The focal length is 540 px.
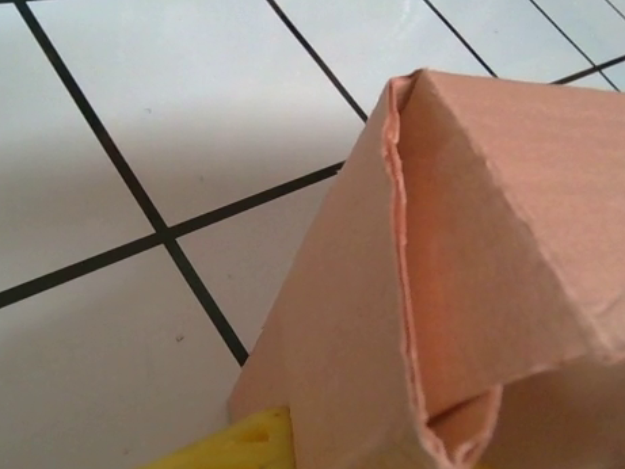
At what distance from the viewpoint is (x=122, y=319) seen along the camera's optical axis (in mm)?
135

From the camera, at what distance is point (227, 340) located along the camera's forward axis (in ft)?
0.471

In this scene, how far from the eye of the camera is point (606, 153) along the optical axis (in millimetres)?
63

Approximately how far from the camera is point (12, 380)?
0.118 m

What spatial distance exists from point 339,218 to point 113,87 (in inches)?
5.13

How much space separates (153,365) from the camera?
0.133 m

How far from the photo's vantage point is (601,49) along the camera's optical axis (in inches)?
13.81

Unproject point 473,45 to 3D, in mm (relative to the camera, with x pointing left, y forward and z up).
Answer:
(-85, 285, 100)

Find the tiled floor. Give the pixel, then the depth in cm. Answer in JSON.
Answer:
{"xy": [33, 186], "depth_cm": 14.4}

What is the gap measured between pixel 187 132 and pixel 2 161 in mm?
56

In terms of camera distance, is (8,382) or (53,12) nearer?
(8,382)

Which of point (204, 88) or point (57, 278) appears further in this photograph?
point (204, 88)

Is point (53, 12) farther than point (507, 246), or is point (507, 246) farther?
point (53, 12)

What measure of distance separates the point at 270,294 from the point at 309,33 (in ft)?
0.422

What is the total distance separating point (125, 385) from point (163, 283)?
0.096ft

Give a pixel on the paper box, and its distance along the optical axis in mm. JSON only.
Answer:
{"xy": [547, 227], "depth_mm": 49}

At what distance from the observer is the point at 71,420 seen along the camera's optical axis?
119 millimetres

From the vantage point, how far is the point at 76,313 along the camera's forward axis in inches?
5.17

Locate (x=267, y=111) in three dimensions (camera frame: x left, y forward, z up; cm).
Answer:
(1.6, 19.6, 4.5)
